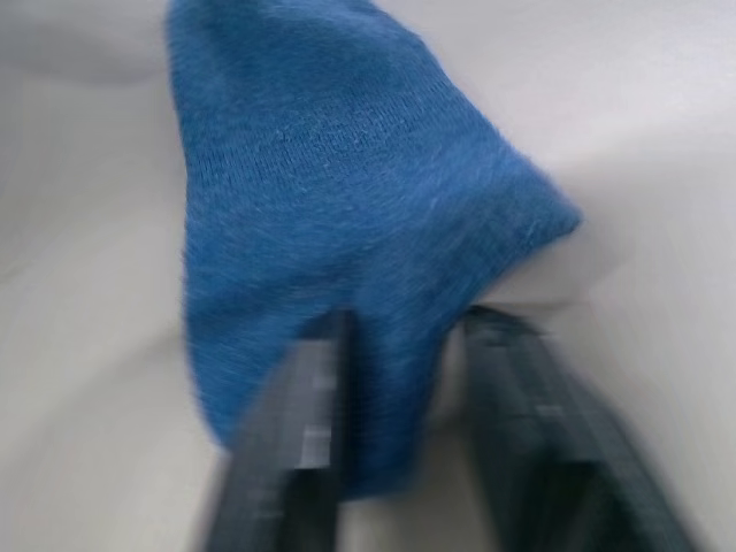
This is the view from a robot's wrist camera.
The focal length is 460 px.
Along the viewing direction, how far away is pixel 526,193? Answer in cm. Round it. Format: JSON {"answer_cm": 10}
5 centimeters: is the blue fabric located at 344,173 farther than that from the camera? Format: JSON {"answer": true}
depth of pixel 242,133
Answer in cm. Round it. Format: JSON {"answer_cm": 12}
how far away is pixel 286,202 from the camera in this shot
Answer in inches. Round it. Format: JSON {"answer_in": 4}
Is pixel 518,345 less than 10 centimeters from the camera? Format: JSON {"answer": true}
